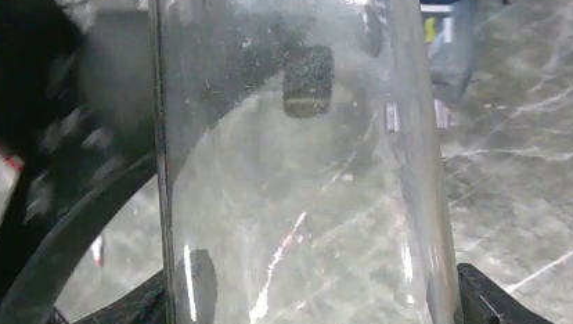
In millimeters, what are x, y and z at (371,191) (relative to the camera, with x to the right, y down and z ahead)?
(16, 6, 110)

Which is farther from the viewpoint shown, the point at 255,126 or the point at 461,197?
the point at 461,197

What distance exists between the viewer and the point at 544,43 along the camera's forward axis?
0.438 meters

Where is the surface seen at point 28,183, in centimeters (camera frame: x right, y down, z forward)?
(-7.1, 0.6, 17.6)

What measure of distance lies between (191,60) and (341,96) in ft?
0.097

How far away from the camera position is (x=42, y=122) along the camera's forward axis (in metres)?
0.184

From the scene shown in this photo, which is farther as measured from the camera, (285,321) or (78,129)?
(78,129)

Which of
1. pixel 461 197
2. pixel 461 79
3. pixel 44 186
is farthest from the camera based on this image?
pixel 461 197

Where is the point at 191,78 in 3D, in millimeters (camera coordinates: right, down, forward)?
(-18, -16, 118)

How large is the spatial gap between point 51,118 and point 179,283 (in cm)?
9.2

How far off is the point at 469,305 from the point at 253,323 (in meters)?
0.040

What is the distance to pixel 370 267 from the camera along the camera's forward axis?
108 millimetres

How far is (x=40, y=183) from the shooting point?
175 mm

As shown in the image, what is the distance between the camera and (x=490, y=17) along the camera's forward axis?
1.523ft

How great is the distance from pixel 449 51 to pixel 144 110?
0.891 feet

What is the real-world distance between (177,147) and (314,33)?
34mm

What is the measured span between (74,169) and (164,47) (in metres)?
0.065

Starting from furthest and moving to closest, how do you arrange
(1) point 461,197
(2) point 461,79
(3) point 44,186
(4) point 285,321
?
(1) point 461,197
(2) point 461,79
(3) point 44,186
(4) point 285,321

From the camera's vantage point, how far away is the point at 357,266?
0.108 metres

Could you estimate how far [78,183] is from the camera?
0.171 metres

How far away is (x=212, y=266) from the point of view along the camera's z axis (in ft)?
0.362

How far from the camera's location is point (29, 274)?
16.9 centimetres

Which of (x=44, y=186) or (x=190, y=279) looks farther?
(x=44, y=186)
